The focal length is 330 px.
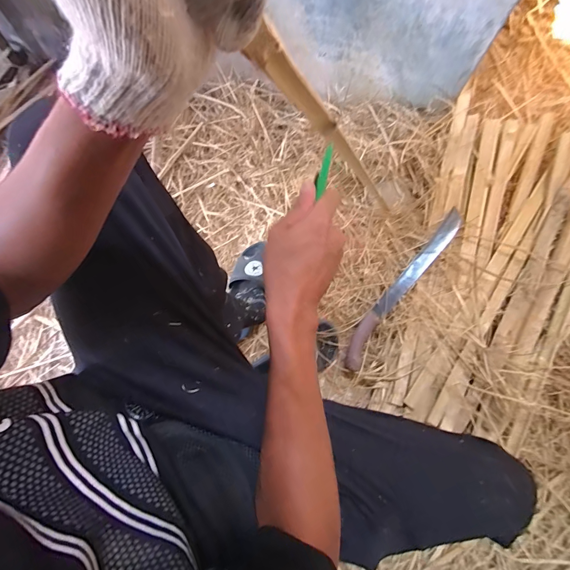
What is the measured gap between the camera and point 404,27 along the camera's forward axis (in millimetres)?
691

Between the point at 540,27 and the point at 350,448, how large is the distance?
147.7 centimetres

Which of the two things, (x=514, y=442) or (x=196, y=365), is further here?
(x=514, y=442)

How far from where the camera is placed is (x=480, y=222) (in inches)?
28.02

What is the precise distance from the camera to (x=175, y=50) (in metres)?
0.136

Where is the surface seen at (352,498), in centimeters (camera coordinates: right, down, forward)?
(7.8, 24.6, 38.0)

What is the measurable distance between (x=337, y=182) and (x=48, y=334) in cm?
79.1

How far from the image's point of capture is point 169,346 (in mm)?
365

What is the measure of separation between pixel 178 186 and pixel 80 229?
28.86 inches

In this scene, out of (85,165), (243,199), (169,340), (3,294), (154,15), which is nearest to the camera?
(154,15)

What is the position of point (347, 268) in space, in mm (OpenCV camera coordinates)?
(142, -37, 752)

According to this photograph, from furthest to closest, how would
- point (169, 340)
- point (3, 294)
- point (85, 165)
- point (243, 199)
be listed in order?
point (243, 199) > point (169, 340) > point (3, 294) > point (85, 165)

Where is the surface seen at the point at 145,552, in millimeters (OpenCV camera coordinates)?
(-103, 199, 246)

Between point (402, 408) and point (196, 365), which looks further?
point (402, 408)

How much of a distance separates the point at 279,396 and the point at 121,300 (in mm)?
187

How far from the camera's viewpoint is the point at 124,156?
7.73 inches

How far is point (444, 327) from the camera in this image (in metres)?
0.683

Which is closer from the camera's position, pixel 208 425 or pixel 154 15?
pixel 154 15

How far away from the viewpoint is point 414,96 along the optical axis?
82.8 centimetres

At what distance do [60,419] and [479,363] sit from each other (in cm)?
69.4

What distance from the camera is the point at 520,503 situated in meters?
0.418

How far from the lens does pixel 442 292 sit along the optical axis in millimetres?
710

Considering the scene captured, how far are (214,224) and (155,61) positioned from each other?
741 mm
